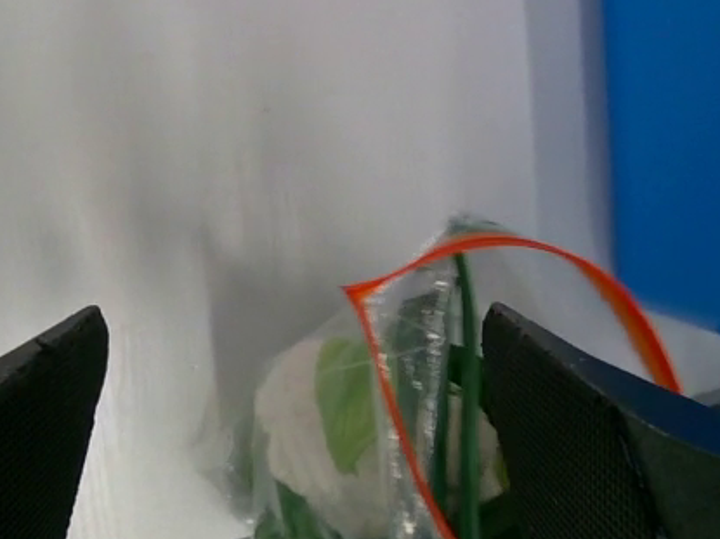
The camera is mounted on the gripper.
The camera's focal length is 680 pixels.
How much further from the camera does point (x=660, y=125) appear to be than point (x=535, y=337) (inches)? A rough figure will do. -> 12 inches
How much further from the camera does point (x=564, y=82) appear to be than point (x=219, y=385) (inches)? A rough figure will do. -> 4 inches
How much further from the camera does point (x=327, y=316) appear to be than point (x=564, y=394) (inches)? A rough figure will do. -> 11 inches
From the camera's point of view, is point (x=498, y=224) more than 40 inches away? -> No
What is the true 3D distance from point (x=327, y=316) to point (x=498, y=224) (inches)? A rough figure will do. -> 5 inches
